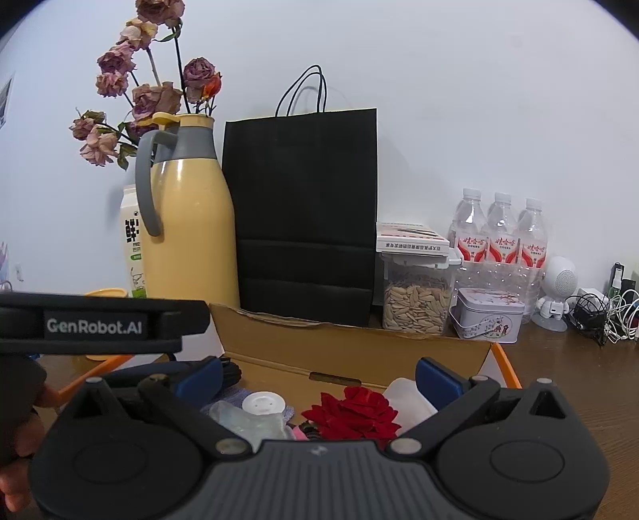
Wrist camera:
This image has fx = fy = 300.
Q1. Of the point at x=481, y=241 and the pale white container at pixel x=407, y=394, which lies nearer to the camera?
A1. The pale white container at pixel x=407, y=394 is nearer.

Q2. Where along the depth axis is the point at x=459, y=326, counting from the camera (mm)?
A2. Estimated at 411 mm.

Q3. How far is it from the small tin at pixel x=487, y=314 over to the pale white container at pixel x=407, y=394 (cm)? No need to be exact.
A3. About 27 cm apart.

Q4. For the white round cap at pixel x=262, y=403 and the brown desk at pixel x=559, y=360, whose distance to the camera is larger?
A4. The brown desk is further.

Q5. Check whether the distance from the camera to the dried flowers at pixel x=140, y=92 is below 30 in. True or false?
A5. true

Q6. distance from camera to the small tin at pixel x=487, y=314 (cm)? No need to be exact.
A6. The camera is 39 cm from the small tin at pixel x=487, y=314.

